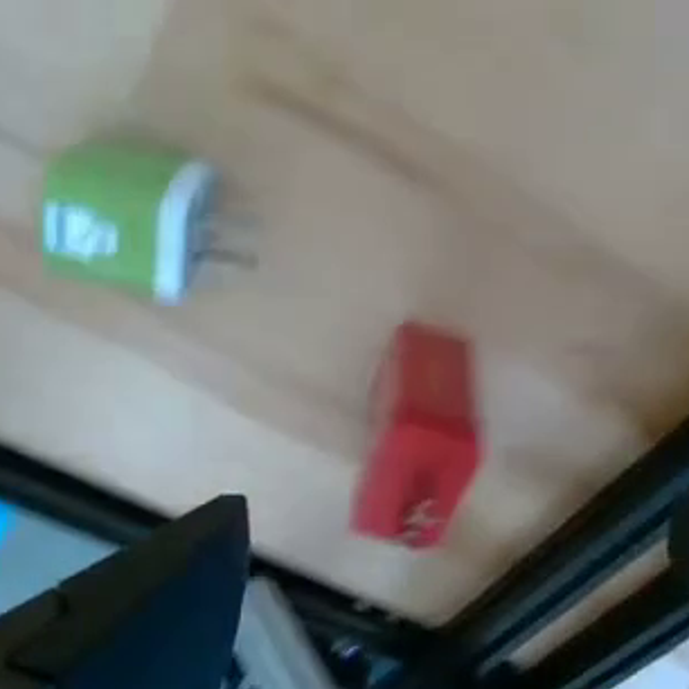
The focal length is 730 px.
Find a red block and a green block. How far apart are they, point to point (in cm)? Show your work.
Red block: at (419, 460), depth ≈ 21.2 cm
Green block: at (122, 221), depth ≈ 18.8 cm
Difference in the image plane ≈ 10.0 cm
Depth difference = 21.2 − 18.8 = 2.4 cm
Distance = √(difference in the image plane² + depth difference²) = √(10.0² + 2.4²) = 10.3 cm
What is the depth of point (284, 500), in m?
0.295
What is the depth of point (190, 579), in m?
0.083
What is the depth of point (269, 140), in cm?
20.6
